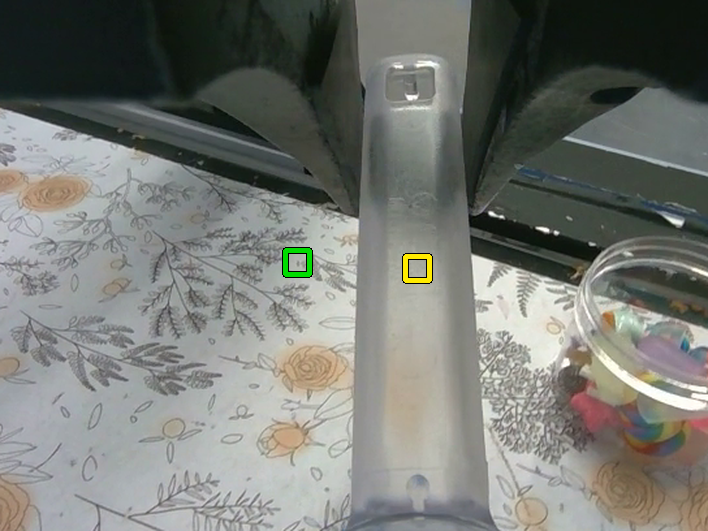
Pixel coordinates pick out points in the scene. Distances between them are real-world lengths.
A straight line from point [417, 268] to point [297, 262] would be 21.8 centimetres long.
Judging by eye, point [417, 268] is 11.2 centimetres from the camera.
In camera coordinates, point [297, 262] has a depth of 32.5 centimetres.
